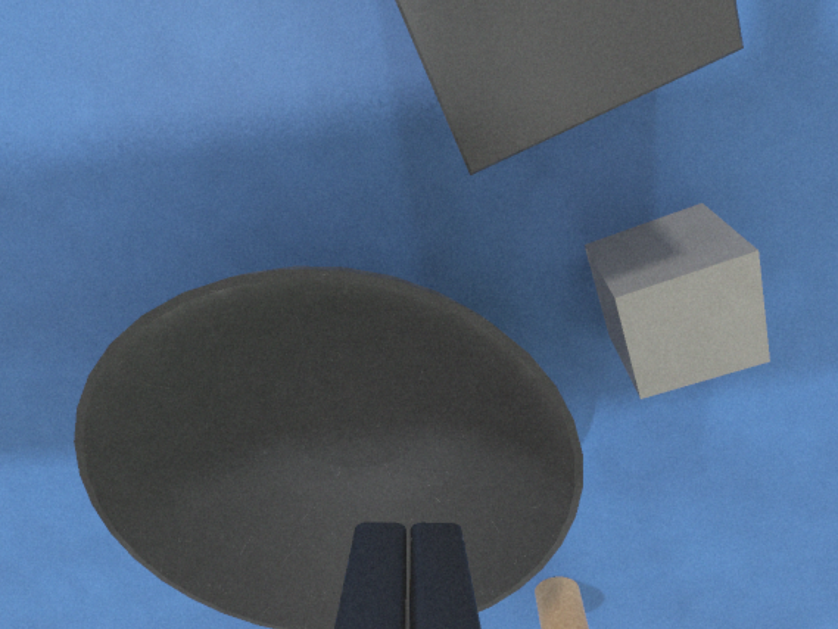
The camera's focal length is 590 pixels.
Need the left-right offset of the cylinder wrt the fingertips. In cm, please. Tell me briefly.
Answer:
Probably 8.0 centimetres to the right.
How far would the fingers have to move in a straight line to touch the cube @ (681, 299)? In cm, please. Tell me briefly.
Answer:
About 13.4 centimetres from the cube @ (681, 299).
Is the target, the bowl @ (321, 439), left or right of where the fingers are? Tell me briefly.
Answer:
Going by the photo, left.
How big is the sideways gap from the hand to the spot at pixel (223, 470), and which way? In cm, please. Tell me briefly.
Answer:
Maybe 8.7 centimetres to the left.
